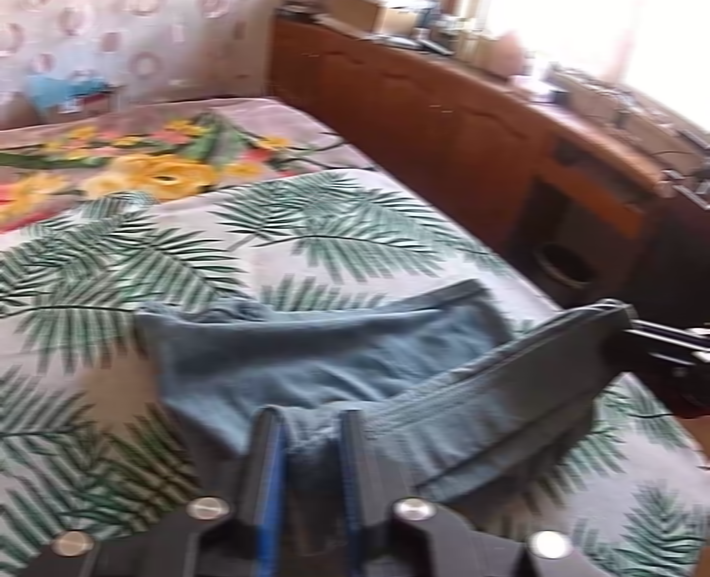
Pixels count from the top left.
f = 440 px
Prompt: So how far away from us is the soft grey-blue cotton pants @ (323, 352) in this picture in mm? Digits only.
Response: 211

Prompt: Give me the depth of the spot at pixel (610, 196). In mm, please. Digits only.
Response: 1024

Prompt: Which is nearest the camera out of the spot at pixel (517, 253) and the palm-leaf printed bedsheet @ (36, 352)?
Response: palm-leaf printed bedsheet @ (36, 352)

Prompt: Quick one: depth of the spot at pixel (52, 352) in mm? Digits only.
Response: 206

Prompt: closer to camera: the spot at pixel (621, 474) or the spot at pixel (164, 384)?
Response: spot at pixel (164, 384)

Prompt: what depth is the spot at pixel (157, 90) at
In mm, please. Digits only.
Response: 1628

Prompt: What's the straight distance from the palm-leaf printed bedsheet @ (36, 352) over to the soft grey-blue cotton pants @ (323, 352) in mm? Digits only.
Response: 164

